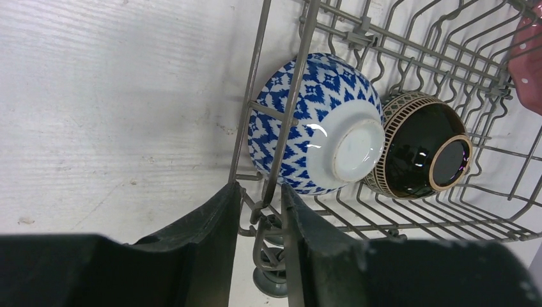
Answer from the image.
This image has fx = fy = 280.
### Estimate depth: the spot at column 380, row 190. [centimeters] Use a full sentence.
The spot at column 380, row 190 has a depth from the camera of 27.2 cm.

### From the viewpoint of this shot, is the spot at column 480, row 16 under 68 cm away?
yep

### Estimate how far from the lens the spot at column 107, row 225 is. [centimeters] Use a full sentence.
The range from the camera to the spot at column 107, row 225 is 21.1 cm.

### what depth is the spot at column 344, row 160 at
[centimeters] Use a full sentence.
The z-distance from the camera to the spot at column 344, row 160 is 18.9 cm.

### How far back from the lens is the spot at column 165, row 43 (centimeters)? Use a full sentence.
The distance between the lens and the spot at column 165, row 43 is 18.6 cm.

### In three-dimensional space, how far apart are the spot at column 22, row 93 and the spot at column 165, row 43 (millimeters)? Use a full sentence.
distance from the spot at column 22, row 93 to the spot at column 165, row 43 is roughly 90 mm

